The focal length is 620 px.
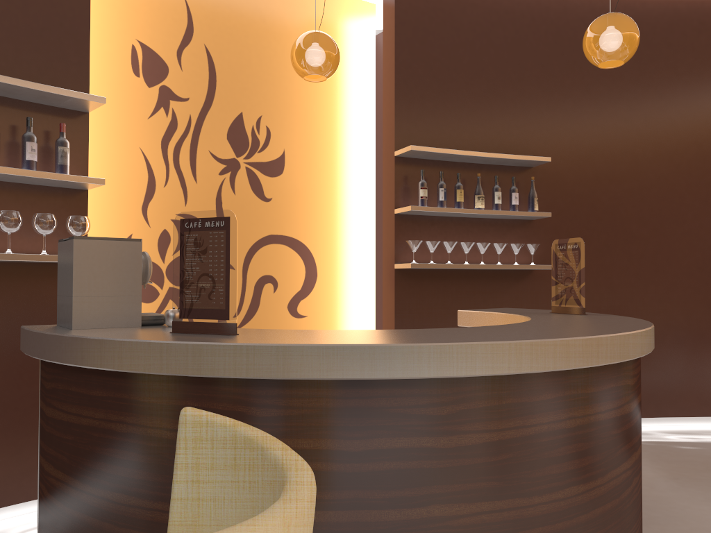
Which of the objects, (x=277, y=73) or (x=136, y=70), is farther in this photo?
(x=277, y=73)

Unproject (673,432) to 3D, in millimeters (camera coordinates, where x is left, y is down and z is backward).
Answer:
(-2708, 1409, -5237)

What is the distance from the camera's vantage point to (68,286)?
89.9 inches

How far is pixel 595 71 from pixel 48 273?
15.0 ft

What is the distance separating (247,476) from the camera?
3.68ft

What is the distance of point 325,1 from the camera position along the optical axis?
531cm

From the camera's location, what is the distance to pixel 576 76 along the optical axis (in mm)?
5296

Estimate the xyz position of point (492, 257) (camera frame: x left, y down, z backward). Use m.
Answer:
(-1.13, -0.07, -5.05)

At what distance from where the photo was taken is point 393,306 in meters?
4.73

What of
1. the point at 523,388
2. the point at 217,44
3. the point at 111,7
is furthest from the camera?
the point at 217,44

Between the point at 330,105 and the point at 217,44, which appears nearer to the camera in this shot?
the point at 217,44

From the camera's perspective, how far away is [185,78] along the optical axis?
4.64 m

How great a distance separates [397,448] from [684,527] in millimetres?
2279

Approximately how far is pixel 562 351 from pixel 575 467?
0.41m

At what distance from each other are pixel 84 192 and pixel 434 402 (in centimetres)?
259

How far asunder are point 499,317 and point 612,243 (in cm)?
235

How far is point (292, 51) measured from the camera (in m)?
3.65

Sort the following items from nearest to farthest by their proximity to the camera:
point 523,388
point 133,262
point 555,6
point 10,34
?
point 523,388
point 133,262
point 10,34
point 555,6

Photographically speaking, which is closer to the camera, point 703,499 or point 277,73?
point 703,499

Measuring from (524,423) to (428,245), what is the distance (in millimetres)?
2851

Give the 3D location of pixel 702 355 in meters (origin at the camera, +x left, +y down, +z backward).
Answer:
(-3.03, 0.78, -5.38)

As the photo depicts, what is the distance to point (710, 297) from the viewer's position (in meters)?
5.40

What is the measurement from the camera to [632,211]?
211 inches
